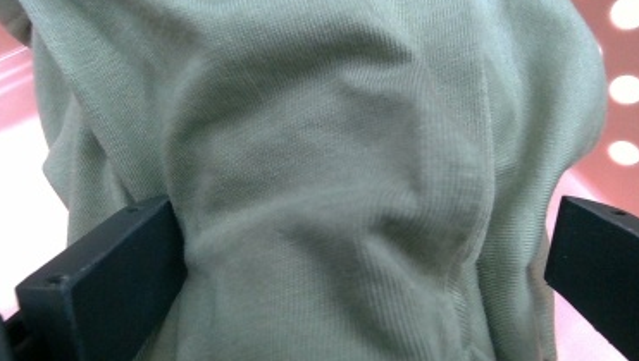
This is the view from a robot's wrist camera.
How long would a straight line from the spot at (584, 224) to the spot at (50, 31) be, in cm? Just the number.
12
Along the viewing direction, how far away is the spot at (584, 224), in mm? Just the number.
78
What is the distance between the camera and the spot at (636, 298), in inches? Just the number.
3
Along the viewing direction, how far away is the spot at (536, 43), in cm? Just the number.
7
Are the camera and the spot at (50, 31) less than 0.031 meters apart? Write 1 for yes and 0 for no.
0
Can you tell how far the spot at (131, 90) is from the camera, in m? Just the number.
0.08
